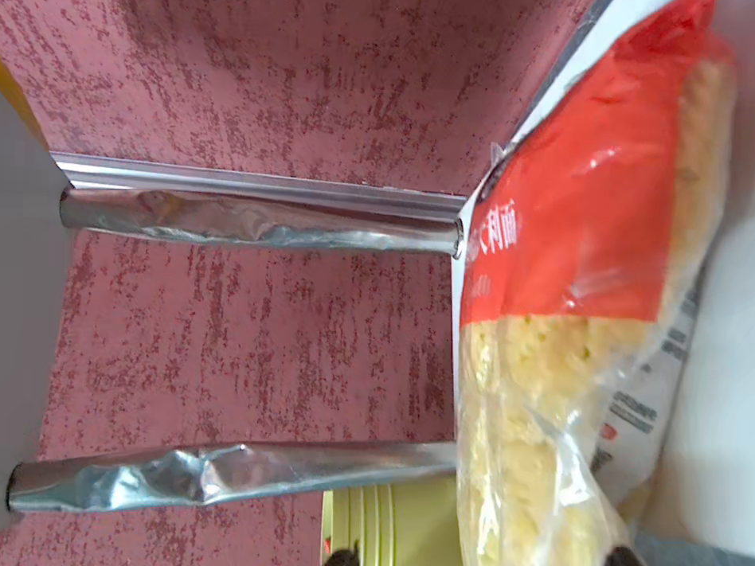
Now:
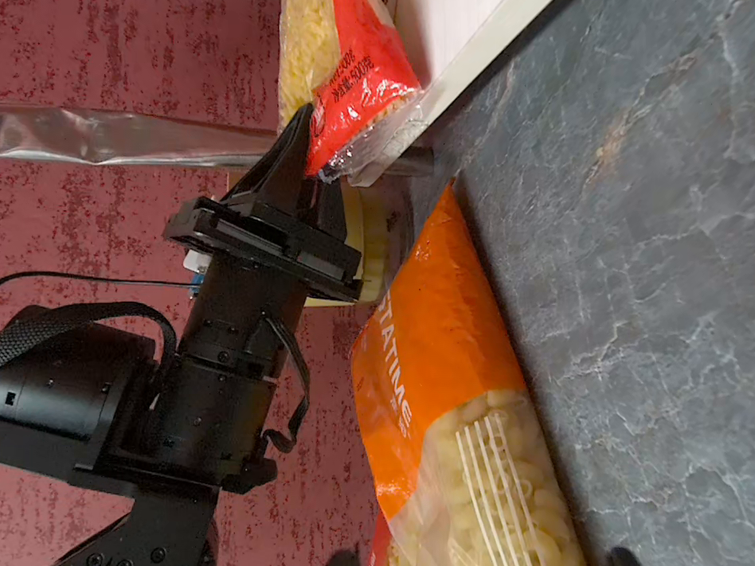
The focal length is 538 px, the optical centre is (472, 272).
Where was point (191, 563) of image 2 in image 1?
moved
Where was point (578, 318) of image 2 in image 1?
out of view
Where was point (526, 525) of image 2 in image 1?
out of view
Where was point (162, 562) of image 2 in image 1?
moved
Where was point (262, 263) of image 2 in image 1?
moved
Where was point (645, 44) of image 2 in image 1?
out of view
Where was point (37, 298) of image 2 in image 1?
out of view
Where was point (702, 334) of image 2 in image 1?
out of view
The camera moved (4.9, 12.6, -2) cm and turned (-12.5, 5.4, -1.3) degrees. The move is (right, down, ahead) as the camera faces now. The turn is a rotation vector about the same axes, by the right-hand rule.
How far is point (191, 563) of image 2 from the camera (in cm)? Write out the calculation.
Same point in image 1: it moved, so can't triangulate
Estimated depth ≈ 24.7 cm
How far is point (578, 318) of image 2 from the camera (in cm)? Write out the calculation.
Same point in image 1: out of view, so can't triangulate
Estimated depth ≈ 25.4 cm
